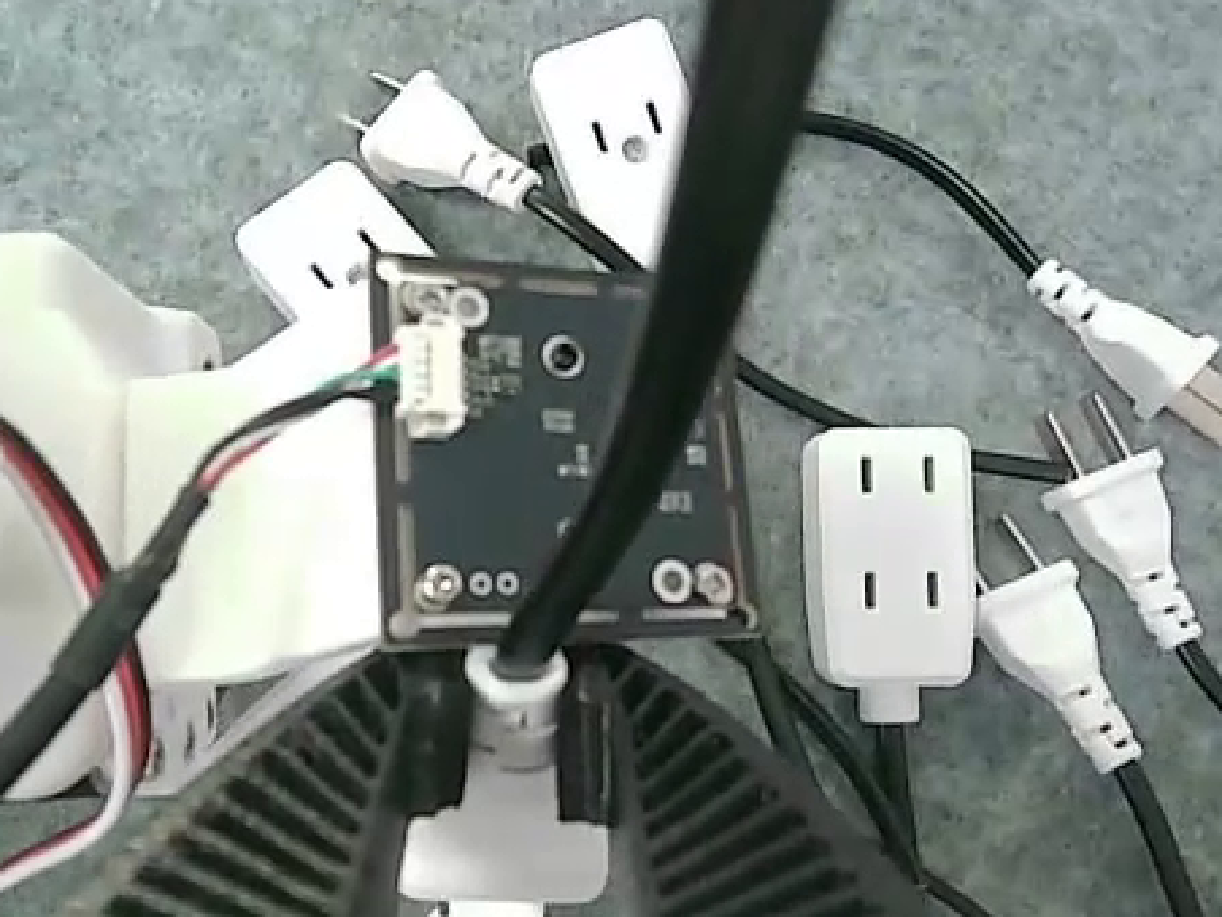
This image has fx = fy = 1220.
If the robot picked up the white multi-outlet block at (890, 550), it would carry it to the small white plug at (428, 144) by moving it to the left in the frame.
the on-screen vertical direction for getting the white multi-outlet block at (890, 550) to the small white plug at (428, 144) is up
